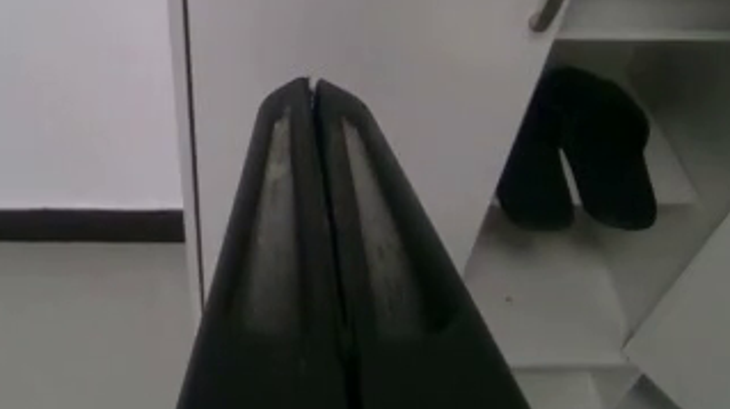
What's the distance from my viewpoint to the black slippers @ x=580, y=151? No need to be exact. Don't use digits. seventy-nine centimetres
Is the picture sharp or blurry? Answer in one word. Blurry
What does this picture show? A closed black gripper points toward a white cabinet with an open door, and a pair of dark slippers sits on a shelf inside.
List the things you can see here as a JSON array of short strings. ["black gripper fingers", "white cabinet door", "door handle", "white shelves", "dark slippers", "white wall", "dark baseboard", "floor"]
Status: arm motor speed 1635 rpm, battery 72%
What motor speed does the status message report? The reported arm motor speed is 1635 rpm.
